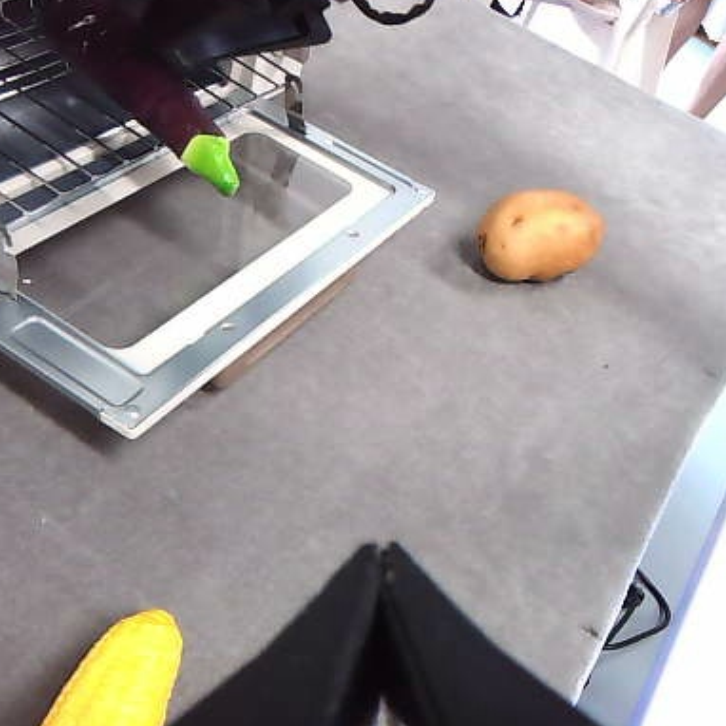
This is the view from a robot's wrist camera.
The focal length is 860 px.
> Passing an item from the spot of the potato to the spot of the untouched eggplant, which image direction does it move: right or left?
left
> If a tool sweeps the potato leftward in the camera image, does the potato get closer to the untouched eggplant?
yes
